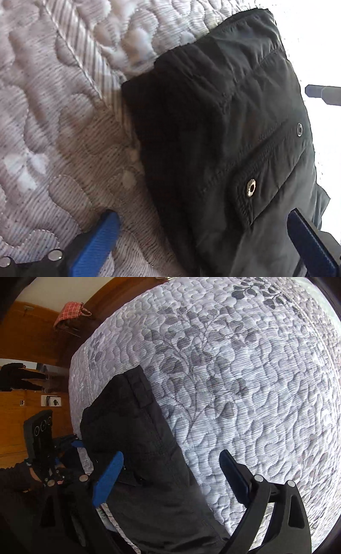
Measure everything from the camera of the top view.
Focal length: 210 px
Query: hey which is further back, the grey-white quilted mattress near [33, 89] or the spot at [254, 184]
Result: The spot at [254, 184].
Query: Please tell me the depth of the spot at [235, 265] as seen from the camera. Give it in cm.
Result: 12.5 centimeters.
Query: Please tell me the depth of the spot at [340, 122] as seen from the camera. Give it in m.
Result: 0.989 meters.
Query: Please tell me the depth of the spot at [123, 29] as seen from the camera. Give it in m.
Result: 0.114 meters.
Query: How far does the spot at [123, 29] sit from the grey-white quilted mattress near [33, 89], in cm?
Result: 6.4 centimeters.
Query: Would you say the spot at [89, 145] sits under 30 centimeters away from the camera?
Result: Yep.
